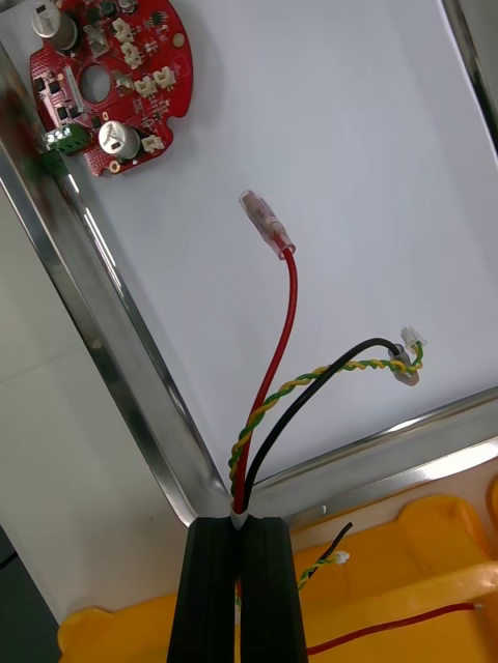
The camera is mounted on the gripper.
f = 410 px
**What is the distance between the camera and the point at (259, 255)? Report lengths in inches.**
9.0 inches

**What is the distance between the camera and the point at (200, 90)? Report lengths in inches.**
8.4 inches

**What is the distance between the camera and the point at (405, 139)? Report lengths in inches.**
8.3 inches

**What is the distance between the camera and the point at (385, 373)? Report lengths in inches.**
9.3 inches

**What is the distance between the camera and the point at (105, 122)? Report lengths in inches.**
8.4 inches

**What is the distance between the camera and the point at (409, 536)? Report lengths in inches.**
9.2 inches

